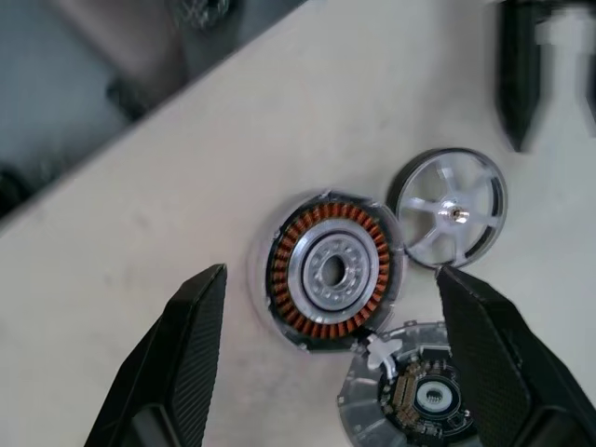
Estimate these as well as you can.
Measured in 3D, the distance from the spot at pixel (455, 260) to the motor housing at (327, 270) is 4.0 in.
Measured in 3D, the distance from the spot at pixel (175, 410) to the spot at pixel (349, 153) is 7.6 in.
Measured in 3D, the distance from the spot at pixel (70, 107) to the spot at pixel (564, 372) is 42.3 in.
